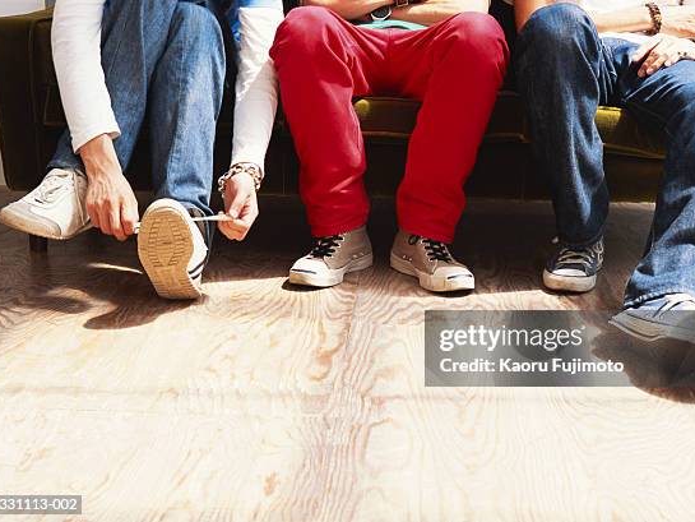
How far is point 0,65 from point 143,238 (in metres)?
0.73

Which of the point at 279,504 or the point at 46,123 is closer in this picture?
the point at 279,504

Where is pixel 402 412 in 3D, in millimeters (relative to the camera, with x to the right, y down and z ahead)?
(79, 217, 1410)

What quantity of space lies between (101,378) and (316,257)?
0.66 meters

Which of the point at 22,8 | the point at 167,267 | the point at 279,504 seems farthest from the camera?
the point at 22,8

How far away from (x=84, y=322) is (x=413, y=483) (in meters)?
0.81

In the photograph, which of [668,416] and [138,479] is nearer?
[138,479]

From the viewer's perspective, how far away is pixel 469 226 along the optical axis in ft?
8.66

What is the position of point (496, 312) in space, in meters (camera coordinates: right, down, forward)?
(0.29, 0.10, 1.88)

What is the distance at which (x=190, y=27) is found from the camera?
1.94m

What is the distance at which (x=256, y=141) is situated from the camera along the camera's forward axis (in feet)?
6.38

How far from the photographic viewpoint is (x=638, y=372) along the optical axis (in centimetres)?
158

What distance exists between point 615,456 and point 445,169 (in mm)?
862

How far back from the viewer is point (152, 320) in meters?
1.78

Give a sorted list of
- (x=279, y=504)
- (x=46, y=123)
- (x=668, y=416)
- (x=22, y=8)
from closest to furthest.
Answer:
(x=279, y=504), (x=668, y=416), (x=46, y=123), (x=22, y=8)

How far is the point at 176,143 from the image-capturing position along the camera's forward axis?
1.90 meters

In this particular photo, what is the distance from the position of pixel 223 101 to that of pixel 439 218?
527 mm

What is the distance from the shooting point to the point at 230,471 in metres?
1.22

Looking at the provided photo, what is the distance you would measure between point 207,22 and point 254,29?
4.2 inches

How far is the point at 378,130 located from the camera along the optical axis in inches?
83.6

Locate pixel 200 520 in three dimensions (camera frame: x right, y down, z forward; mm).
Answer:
(-164, 289, 1101)

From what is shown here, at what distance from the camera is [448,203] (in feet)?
6.69

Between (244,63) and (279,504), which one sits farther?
(244,63)
